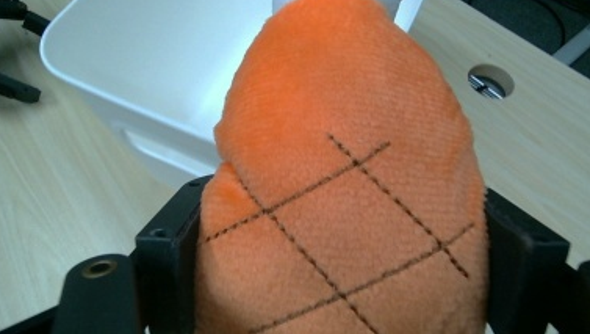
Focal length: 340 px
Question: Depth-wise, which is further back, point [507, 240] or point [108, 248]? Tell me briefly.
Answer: My answer is point [108, 248].

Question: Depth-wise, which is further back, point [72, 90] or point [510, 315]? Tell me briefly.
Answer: My answer is point [72, 90].

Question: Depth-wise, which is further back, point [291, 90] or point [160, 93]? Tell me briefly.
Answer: My answer is point [160, 93].

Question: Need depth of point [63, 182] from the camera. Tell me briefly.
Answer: Point [63, 182] sits about 316mm away.

